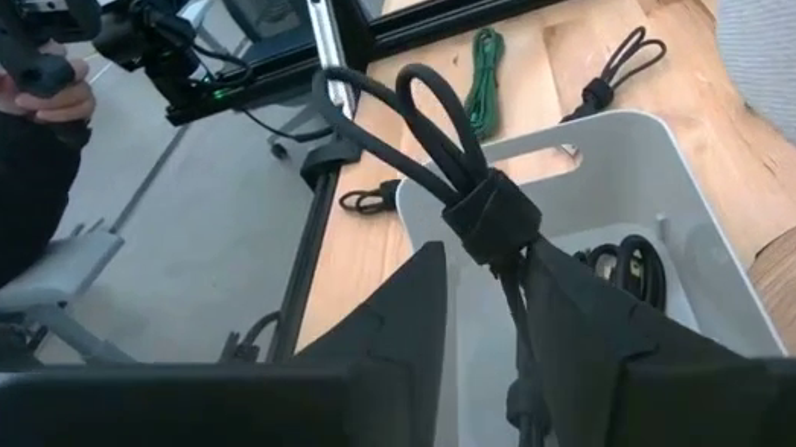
(1) Do you know how far the fingertips are from the strap at pixel <492, 222>? Reply in plain English.
Solution: Distance from the fingertips to the strap at pixel <492, 222>: 0.009 m.
